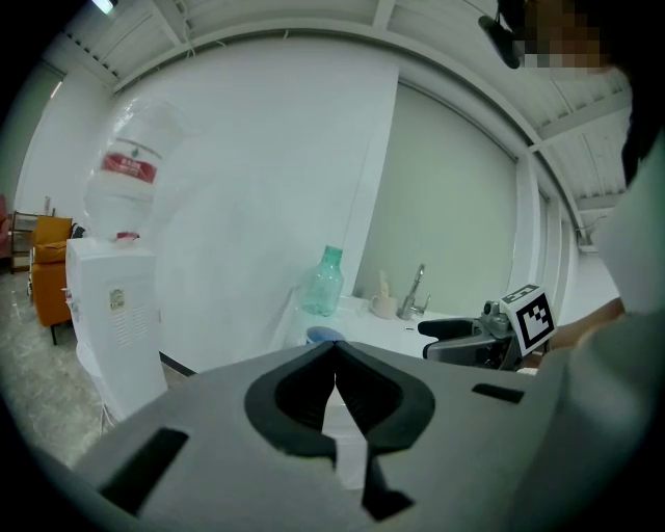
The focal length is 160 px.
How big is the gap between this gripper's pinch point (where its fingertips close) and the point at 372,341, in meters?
0.401

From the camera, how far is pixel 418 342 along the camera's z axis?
50.3cm

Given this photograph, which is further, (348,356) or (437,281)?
(437,281)

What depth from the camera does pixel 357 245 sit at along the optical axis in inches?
26.89

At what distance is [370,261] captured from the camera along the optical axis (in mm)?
850

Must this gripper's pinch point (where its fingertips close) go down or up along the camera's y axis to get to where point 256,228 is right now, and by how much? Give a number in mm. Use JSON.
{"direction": "up", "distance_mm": 216}

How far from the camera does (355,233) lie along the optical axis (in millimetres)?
679

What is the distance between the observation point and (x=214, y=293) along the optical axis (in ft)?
2.137

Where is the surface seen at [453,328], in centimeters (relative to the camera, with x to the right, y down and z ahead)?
(20.2, 10.8, 21.5)

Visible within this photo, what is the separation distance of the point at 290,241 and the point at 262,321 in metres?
0.397

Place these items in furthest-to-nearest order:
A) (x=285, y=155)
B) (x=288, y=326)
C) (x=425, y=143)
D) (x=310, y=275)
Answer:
(x=425, y=143)
(x=285, y=155)
(x=310, y=275)
(x=288, y=326)

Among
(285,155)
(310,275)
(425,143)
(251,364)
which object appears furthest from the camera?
(425,143)

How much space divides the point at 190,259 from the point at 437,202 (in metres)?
1.476

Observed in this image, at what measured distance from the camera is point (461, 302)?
941mm

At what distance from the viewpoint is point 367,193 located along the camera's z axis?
671 mm

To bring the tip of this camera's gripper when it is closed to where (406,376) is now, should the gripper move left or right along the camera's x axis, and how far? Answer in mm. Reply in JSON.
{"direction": "right", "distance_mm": 23}

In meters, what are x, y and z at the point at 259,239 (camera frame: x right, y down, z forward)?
(-0.327, -0.111, 0.652)

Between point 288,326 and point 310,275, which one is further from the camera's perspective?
point 310,275

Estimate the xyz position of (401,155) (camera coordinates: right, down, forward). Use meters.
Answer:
(0.437, -0.700, 0.836)

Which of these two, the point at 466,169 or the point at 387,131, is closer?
the point at 387,131

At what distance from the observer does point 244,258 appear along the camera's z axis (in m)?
0.652

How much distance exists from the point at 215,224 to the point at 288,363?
0.812 metres

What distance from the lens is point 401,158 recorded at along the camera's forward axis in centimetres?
83.7

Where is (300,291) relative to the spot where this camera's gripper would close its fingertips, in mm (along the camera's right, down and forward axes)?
(-136, 54, 499)

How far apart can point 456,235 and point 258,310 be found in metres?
1.284

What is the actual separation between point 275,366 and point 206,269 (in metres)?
0.824

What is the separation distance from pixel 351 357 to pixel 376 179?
2.521 ft
